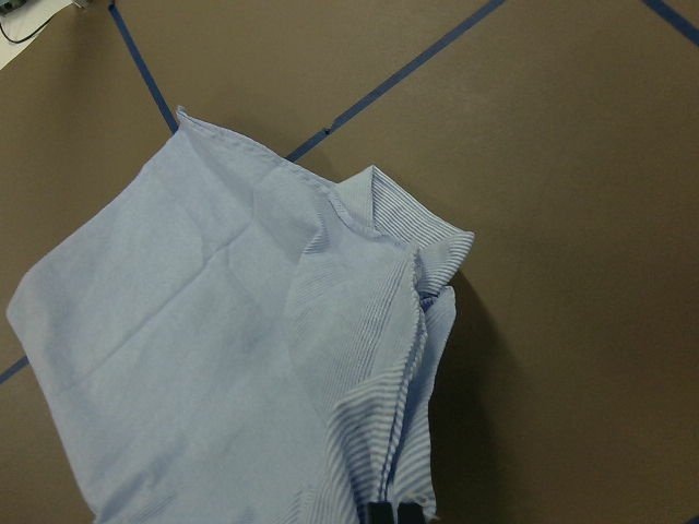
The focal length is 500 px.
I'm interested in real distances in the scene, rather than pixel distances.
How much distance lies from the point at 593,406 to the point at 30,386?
50.9 centimetres

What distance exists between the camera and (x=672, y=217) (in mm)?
347

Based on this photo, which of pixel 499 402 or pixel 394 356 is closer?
pixel 394 356

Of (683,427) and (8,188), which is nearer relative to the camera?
(683,427)

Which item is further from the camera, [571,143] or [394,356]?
[571,143]

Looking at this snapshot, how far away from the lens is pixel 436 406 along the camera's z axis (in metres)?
0.36

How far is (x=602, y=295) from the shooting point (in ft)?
1.14

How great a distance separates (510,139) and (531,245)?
0.09 meters

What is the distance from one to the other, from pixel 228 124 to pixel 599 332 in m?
0.38

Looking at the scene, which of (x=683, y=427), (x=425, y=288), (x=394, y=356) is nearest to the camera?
(x=394, y=356)

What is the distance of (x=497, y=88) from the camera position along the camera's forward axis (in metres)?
0.42

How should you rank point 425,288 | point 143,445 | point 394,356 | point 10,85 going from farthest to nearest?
point 10,85 → point 143,445 → point 425,288 → point 394,356

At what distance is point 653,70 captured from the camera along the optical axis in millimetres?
378

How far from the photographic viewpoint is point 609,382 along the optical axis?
0.33 meters

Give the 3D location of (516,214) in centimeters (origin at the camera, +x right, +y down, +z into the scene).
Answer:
(12.5, -3.5, 38.3)

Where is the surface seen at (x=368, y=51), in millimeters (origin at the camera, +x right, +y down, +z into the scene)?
(16, -195, 471)

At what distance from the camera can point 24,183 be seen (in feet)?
1.93

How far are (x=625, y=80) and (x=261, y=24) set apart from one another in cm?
35.3

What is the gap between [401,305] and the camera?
10.74 inches

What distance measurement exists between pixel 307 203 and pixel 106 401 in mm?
254

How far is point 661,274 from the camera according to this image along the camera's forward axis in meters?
0.34

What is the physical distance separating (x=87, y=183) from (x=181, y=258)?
177 millimetres

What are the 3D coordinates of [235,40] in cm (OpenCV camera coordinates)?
(-12.2, -23.3, 53.5)
